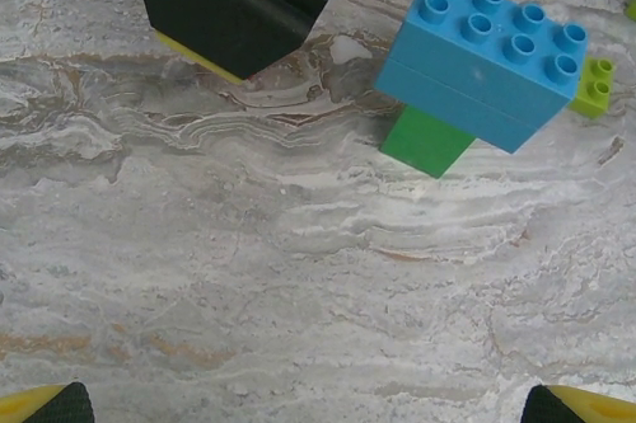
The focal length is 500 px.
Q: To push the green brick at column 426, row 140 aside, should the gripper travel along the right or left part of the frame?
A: right
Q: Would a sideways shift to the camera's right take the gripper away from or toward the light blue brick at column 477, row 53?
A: toward
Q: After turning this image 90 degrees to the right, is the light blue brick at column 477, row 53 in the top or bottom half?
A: bottom
